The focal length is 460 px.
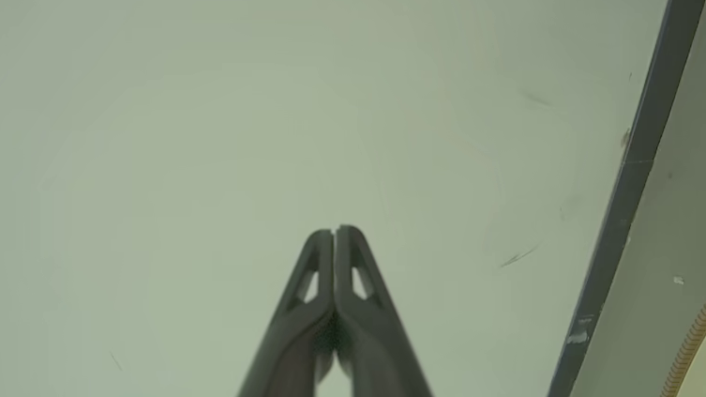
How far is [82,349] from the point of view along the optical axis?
649 millimetres

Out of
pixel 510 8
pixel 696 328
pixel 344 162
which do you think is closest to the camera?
pixel 696 328

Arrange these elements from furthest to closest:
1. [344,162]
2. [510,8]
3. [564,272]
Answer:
[564,272], [344,162], [510,8]

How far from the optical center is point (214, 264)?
0.61 meters

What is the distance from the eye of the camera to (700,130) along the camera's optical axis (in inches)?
22.28

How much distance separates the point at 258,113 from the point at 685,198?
52.9 cm

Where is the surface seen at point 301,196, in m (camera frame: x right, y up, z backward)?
(-0.065, 0.002, -0.587)

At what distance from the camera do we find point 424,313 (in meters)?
0.74

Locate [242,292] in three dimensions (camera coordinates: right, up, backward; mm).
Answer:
(-158, -136, -651)

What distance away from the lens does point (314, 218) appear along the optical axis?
60.5 cm

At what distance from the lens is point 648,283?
2.210 feet

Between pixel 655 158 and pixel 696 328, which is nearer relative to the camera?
pixel 696 328

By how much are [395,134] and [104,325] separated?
0.49 metres

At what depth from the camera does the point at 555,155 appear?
2.029 feet

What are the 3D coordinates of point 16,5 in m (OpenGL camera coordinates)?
(-0.311, 0.180, -0.408)

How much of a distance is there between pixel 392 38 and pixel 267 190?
0.744 ft

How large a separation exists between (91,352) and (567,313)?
0.77m

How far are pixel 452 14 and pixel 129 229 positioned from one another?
1.472 ft

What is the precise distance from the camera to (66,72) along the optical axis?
449mm

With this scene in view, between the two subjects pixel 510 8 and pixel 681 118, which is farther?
pixel 681 118

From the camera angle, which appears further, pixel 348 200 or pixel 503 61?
pixel 348 200

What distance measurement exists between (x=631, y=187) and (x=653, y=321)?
0.631 ft

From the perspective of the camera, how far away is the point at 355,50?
0.50 meters
